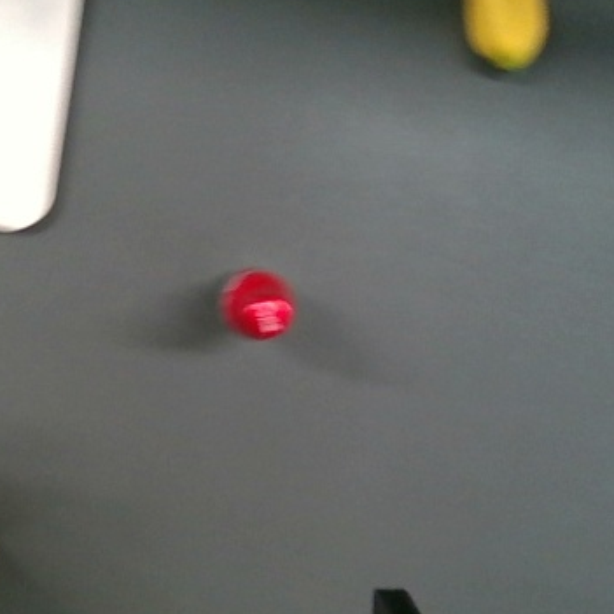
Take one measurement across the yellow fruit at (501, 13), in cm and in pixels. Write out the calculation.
Actual span ≈ 6.5 cm
Endpoints: (464, 13), (546, 13)
Span in the image = 546 − 464 = 82 px
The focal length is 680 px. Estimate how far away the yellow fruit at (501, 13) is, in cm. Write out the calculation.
Distance from the camera = focal length × actual span / span in the image = 680 × 6.5 / 82 = 53.9 cm
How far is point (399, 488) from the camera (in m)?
0.655
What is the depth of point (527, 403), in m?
0.643
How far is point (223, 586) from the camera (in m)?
0.669
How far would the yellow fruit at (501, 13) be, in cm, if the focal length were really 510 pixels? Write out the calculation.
Distance from the camera = focal length × actual span / span in the image = 510 × 6.5 / 82 = 40.4 cm
